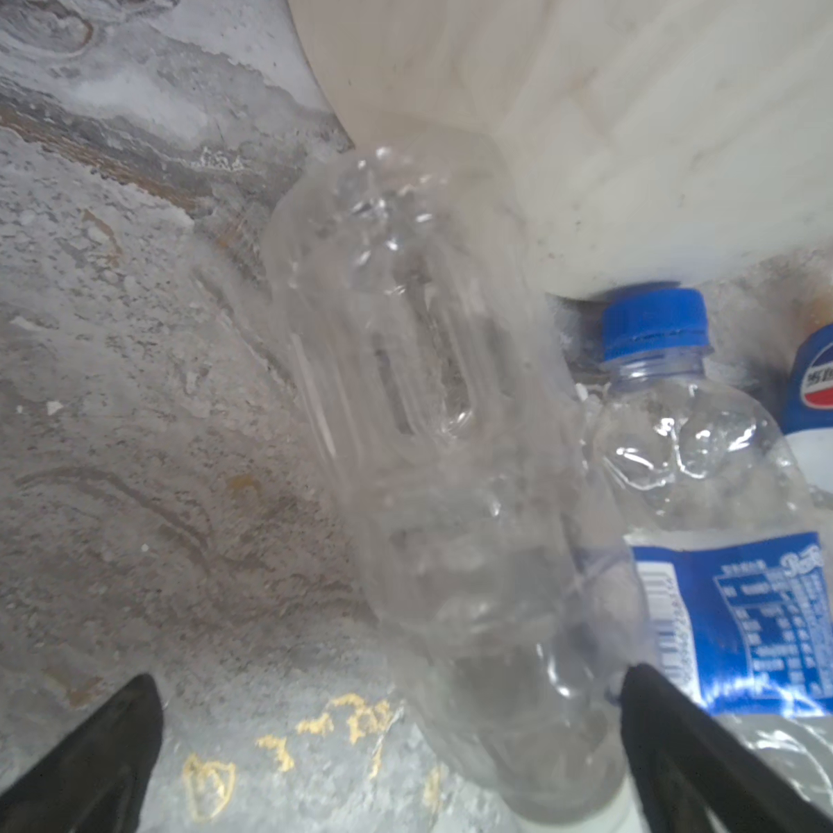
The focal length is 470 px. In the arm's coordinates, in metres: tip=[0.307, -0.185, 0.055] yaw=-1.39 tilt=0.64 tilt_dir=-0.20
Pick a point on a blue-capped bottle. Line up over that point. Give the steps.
Blue-capped bottle: at (688, 446)
Going straight down, the gripper lands at: (344, 634)
Gap right in the image ≈ 0.101 m
Gap up in the image ≈ 0.051 m
Image right, in the arm's axes = (cos(yaw), sin(yaw)) = (cos(-1.39), sin(-1.39)) = (0.180, -0.984)
Image up, in the arm's axes = (-sin(yaw), cos(yaw)) = (0.984, 0.180)
Move = gap right × image right + gap up × image up = 0.101 × (0.180, -0.984) + 0.051 × (0.984, 0.180) = (0.068, -0.090) m
Target = tip + move = (0.307, -0.185) + (0.068, -0.090) = (0.375, -0.275) m
Length of the move = √(0.068² + (-0.090)²) = 0.113 m
Lined up before moving (within 0.02 m)? 0.113 ≥ 0.02, so no
